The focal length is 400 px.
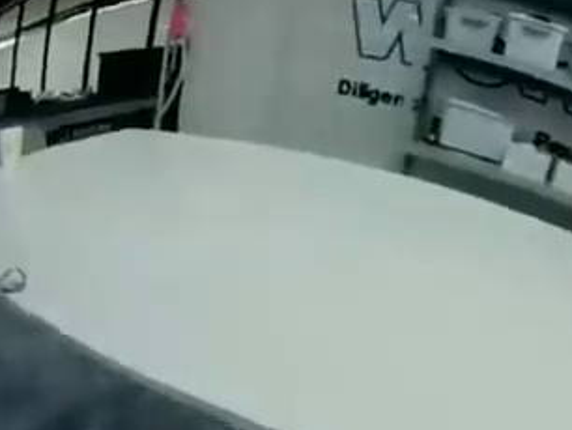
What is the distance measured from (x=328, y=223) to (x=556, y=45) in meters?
1.693

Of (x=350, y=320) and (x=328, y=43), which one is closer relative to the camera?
(x=350, y=320)

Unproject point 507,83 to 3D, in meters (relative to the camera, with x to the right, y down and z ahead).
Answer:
(1.293, -0.904, 2.090)

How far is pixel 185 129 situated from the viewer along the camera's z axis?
292.9 cm

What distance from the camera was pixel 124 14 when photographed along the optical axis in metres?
3.661

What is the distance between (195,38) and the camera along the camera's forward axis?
270.6cm

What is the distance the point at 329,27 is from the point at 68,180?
2273 millimetres

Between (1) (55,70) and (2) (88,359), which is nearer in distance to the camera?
(2) (88,359)

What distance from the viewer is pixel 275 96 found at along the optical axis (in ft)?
8.839

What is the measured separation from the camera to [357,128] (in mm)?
2562

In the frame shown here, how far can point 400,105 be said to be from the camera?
7.918 feet

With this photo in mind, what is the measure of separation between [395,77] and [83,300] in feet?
8.047

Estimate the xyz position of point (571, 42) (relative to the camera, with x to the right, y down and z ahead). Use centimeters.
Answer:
(144.5, -108.3, 161.4)

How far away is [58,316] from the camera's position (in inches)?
10.77

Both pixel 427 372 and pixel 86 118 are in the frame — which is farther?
pixel 86 118

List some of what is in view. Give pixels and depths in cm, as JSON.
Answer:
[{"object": "white counter", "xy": [479, 343], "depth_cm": 29.1}]

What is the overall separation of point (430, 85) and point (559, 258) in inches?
78.64

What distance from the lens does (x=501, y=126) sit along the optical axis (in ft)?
6.075
